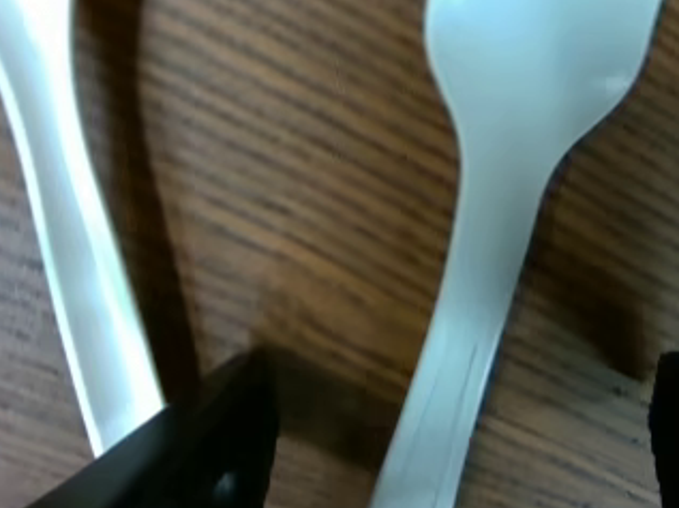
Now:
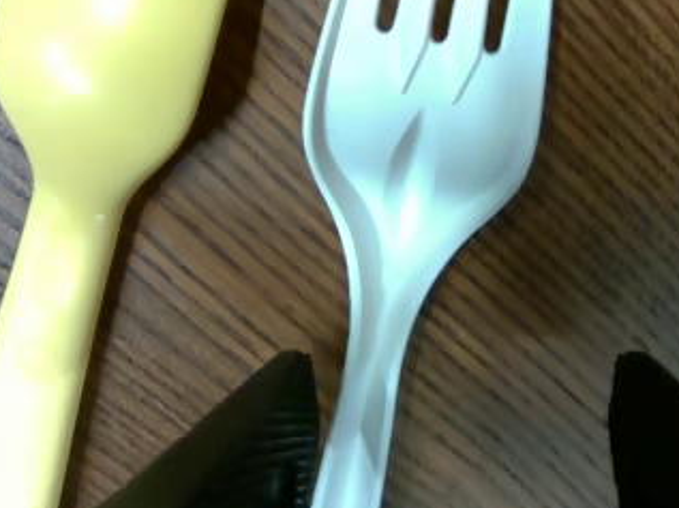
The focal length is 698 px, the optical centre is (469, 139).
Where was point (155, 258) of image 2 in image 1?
out of view
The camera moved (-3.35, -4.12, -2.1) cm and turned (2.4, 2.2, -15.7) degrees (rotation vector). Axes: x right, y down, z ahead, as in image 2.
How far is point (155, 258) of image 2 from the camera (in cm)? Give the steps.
Match in image 1: out of view, so can't triangulate
Estimated depth ≈ 10.4 cm
